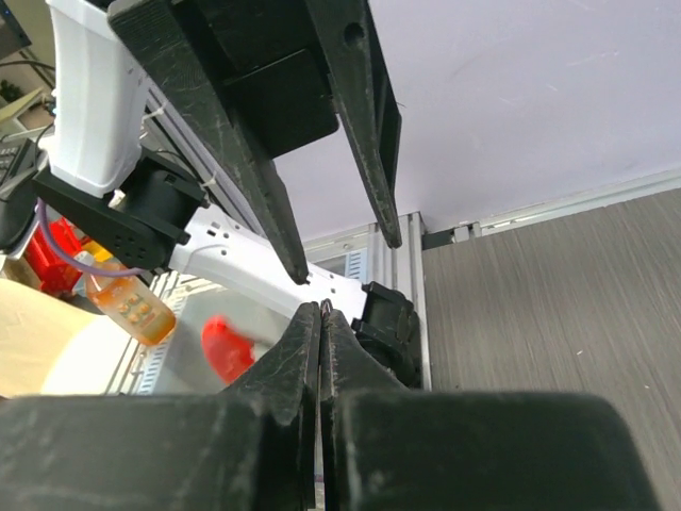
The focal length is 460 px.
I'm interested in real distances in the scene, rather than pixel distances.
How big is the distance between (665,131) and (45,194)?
764 millimetres

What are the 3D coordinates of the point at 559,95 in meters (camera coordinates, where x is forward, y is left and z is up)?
(0.623, -0.293, 0.215)

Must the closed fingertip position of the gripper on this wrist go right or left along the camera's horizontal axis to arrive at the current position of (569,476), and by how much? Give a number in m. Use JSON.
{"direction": "right", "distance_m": 0.022}

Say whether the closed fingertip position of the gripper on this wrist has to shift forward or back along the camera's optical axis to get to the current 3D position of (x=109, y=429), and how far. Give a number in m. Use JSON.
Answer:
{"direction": "back", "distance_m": 0.116}

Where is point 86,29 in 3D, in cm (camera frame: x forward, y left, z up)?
(27.7, 15.5, 13.8)

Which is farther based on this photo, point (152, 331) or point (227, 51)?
point (152, 331)

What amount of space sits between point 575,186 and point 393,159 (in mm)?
620

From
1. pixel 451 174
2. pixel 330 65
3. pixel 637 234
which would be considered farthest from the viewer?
pixel 451 174

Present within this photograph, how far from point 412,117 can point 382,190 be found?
520mm

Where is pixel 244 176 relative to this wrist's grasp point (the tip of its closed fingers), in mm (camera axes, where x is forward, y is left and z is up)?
(29, 31, 51)

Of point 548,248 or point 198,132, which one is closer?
point 198,132

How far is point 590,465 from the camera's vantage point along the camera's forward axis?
1.25 inches

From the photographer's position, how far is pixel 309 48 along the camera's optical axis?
18.8 centimetres

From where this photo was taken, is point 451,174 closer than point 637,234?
No

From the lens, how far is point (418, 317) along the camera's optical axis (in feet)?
1.90

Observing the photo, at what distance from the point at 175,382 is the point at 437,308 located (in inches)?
17.28

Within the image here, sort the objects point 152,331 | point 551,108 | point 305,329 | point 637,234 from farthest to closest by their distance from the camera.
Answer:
point 152,331, point 551,108, point 637,234, point 305,329

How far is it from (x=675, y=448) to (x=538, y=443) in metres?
0.51

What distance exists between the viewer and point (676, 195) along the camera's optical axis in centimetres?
60.1

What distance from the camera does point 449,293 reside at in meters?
0.64

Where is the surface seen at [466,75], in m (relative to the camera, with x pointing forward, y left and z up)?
(0.612, -0.166, 0.238)

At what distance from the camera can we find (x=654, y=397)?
0.45 meters

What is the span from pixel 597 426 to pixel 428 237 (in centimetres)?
73.5

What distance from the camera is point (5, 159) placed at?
21.85 inches

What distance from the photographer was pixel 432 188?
74.9cm

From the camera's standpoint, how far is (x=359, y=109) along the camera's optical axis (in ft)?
0.56

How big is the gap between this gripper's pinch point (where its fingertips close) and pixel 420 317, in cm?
49.9
